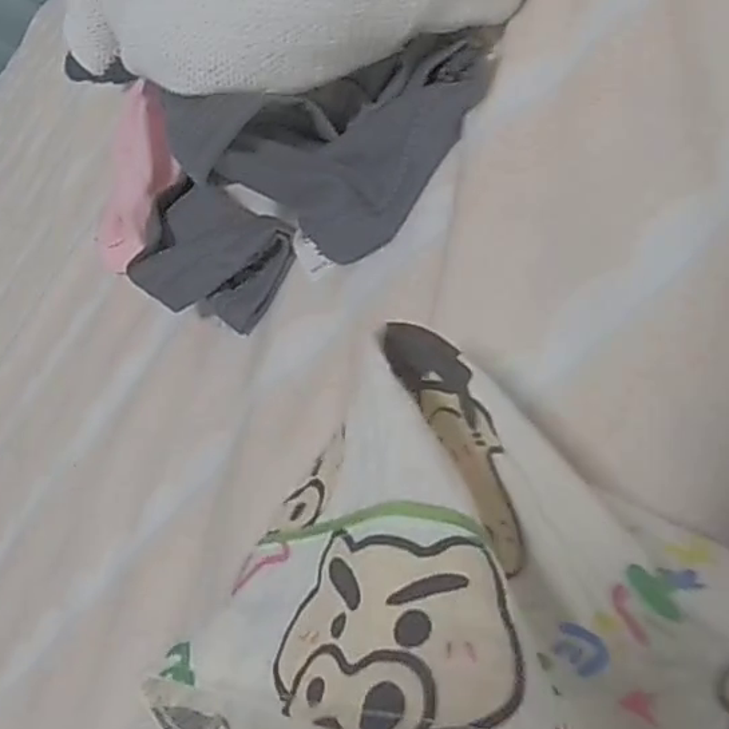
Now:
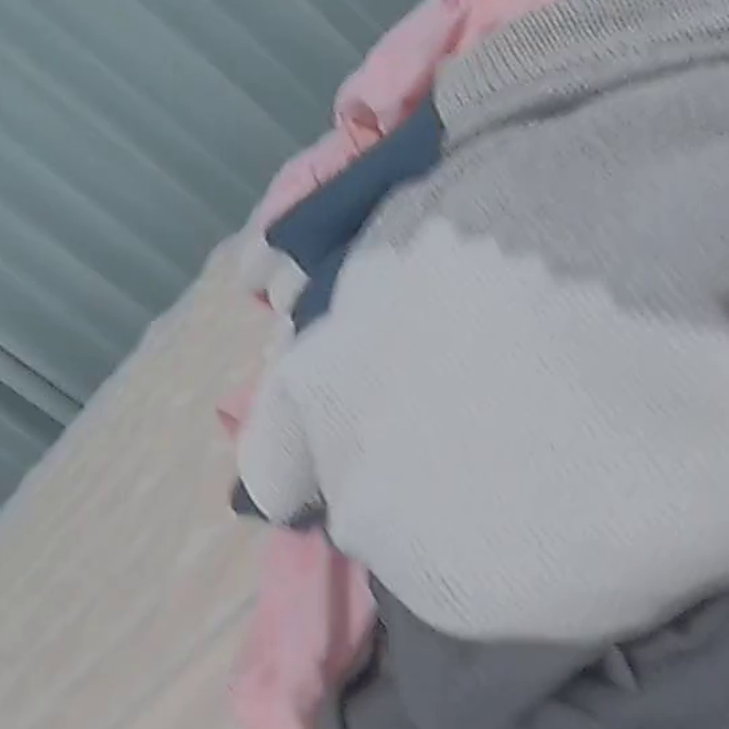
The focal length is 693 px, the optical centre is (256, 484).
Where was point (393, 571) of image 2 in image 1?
[152, 64]
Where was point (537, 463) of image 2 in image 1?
out of view
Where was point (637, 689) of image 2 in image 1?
[338, 138]
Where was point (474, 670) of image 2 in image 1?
[202, 113]
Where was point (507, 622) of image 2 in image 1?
[220, 79]
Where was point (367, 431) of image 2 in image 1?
out of view
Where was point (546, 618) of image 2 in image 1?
[243, 72]
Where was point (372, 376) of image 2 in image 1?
out of view
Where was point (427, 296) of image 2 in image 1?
out of view
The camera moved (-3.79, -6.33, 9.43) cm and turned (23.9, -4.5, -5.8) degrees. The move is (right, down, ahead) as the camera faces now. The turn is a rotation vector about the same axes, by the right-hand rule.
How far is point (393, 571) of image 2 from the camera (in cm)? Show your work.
Same point in image 1: (152, 64)
Lens distortion: too large to triangulate
Depth ≈ 15.5 cm
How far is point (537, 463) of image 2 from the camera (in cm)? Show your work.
Same point in image 1: out of view, so can't triangulate
Depth ≈ 13.1 cm
